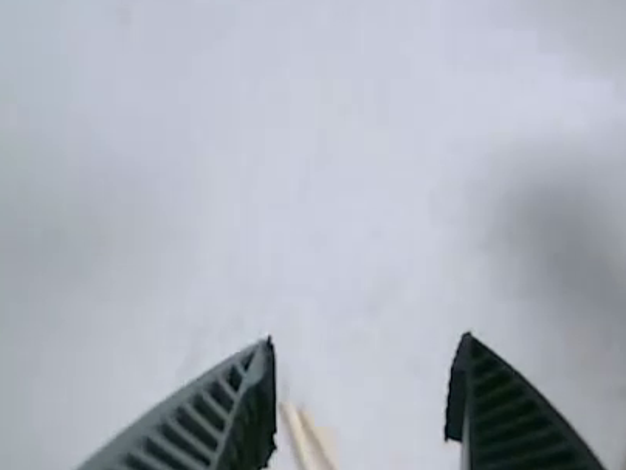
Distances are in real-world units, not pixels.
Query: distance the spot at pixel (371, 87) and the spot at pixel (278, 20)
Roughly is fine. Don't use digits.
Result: six centimetres
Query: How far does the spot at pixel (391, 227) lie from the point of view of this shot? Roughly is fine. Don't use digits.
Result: thirty centimetres
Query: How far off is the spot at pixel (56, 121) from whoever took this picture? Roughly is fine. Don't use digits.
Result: thirty-three centimetres
